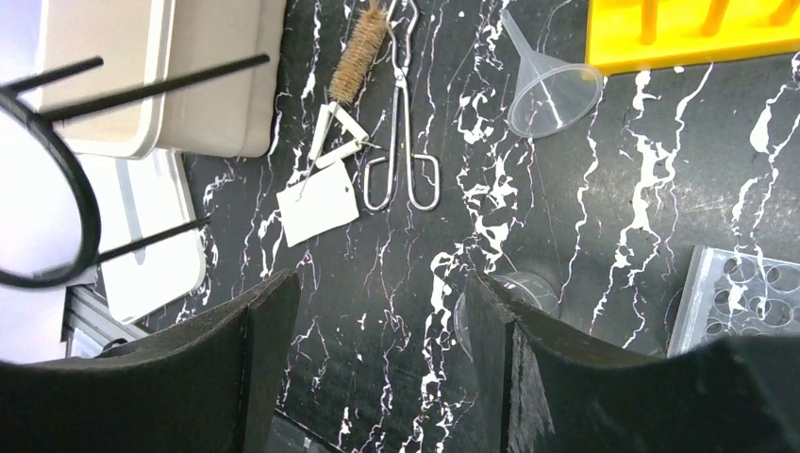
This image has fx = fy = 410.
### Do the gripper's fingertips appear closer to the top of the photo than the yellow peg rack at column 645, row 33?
No.

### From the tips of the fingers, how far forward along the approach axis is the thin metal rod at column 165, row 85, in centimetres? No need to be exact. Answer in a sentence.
Along where the gripper points, the separation between its tips and the thin metal rod at column 165, row 85 is 21 centimetres.

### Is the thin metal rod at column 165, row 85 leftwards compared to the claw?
Yes

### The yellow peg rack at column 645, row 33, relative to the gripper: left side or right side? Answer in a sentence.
Compared with the jaws, the yellow peg rack at column 645, row 33 is off to the right.

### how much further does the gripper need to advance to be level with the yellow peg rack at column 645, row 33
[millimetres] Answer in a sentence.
The approach depth from the fingertips to the yellow peg rack at column 645, row 33 is about 170 millimetres.

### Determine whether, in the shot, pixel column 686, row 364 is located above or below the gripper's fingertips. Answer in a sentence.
Pixel column 686, row 364 appears below the gripper's fingertips in the shot.

